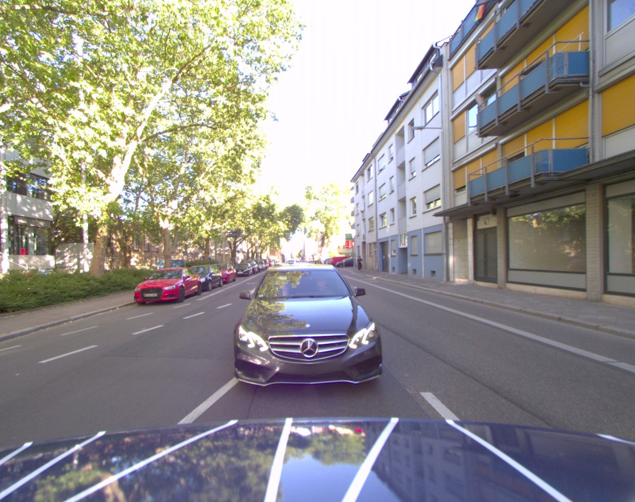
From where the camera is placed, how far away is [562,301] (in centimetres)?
1078

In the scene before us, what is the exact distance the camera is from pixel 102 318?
9738 mm

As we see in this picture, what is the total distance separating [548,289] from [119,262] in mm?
45662

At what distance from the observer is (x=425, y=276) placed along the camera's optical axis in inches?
848

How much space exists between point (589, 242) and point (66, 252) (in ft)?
147

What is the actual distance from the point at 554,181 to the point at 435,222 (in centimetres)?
995

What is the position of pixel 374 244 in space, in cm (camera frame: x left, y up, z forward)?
(-607, 65, 3538)

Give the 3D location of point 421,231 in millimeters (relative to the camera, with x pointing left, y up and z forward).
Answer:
(-6888, 1261, 21994)

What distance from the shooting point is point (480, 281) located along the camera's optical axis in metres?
15.4

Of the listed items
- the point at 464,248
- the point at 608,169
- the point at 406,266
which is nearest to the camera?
the point at 608,169

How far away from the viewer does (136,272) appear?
18157 millimetres

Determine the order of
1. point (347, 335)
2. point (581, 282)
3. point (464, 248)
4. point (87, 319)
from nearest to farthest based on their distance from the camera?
1. point (347, 335)
2. point (87, 319)
3. point (581, 282)
4. point (464, 248)

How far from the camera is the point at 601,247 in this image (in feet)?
31.6

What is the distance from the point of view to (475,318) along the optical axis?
889cm

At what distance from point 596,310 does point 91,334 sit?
1347 centimetres

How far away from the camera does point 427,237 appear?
70.3 feet

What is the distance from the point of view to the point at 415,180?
22.9 metres

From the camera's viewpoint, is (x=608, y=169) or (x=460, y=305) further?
(x=460, y=305)

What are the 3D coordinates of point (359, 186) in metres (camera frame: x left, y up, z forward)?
(-5.19, 8.32, 42.05)

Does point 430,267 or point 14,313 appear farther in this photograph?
point 430,267

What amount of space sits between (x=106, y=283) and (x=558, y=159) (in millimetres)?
17744

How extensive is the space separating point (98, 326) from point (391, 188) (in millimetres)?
25310
